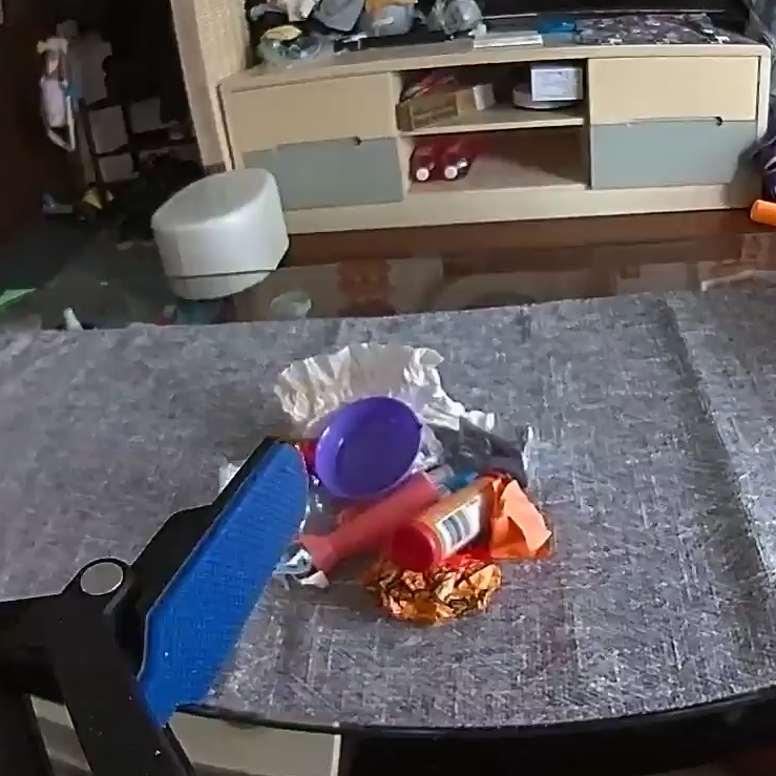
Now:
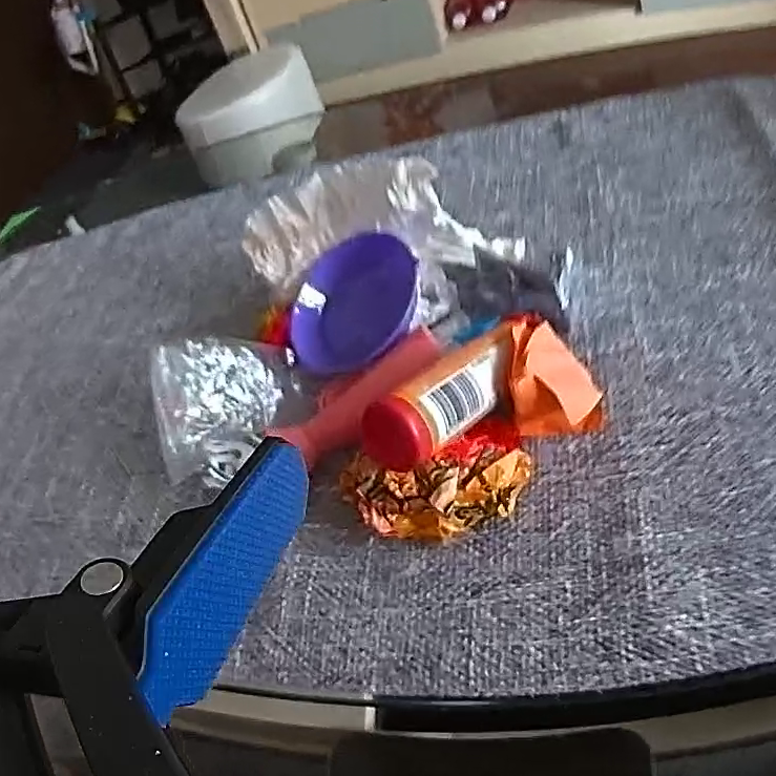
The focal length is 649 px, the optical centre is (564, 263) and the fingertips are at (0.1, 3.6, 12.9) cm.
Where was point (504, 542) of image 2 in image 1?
[478, 626]
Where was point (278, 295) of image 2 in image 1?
[301, 432]
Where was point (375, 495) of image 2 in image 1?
[393, 586]
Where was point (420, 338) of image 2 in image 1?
[422, 482]
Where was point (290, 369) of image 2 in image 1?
[314, 491]
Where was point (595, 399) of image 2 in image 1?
[546, 536]
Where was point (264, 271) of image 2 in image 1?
[290, 412]
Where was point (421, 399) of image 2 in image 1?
[437, 525]
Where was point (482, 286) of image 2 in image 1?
[463, 447]
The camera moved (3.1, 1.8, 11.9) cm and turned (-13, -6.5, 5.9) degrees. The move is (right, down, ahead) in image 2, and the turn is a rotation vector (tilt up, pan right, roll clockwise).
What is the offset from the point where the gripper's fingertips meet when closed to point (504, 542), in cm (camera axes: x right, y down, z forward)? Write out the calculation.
Match in image 1: (478, 626)
Lens distortion: too large to triangulate
Depth by eye ≈ 23.4 cm
Right of the camera ≈ -2.3 cm
Down from the camera ≈ 10.8 cm
From the fingertips = (right, down, depth) - fingertips = (-2.3, 10.8, 23.4) - (0.1, 3.6, 12.9) = (-2.4, 7.2, 10.5) cm
Would the fingertips close on that exact spot? no
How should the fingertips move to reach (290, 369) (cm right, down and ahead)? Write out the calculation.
Match in image 1: (314, 491)
Lens distortion: large, but it has little effect on this depth
With the camera's turn undone = (314, 491) rotated by (13, 6.5, -5.9) degrees = (421, 349)
Shift in x = 421 - 290 = 131 px
Pixels from centre = 421 - 564 = -143 px
Depth = (focal length * move right - pixels from centre * move ahead) / shift = (649 * 3.1 - (-143) * 11.9) / 131 = (2011.9 - (-1701.7)) / 131 = 3713.6 / 131 = 28.3 cm
Right of the camera ≈ -12.9 cm
Down from the camera ≈ 5.0 cm
From the fingertips = (right, down, depth) - fingertips = (-12.9, 5.0, 28.3) - (0.1, 3.6, 12.9) = (-13.0, 1.4, 15.4) cm
Would the fingertips close on that exact spot? no
